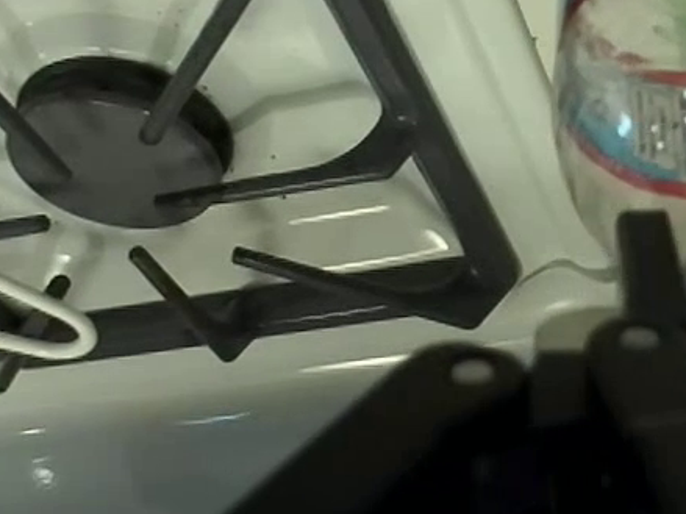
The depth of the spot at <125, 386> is 0.611 m.
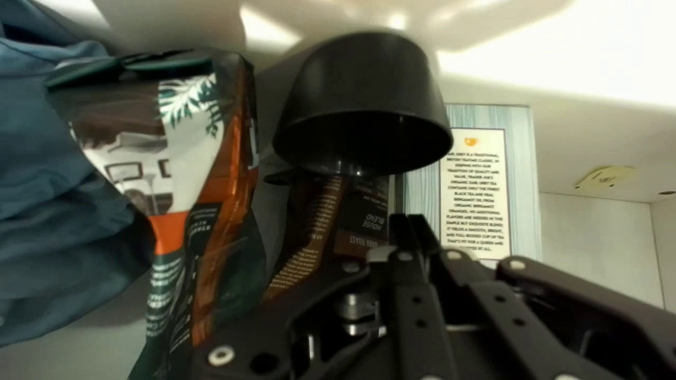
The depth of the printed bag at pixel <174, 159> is 0.127 m.
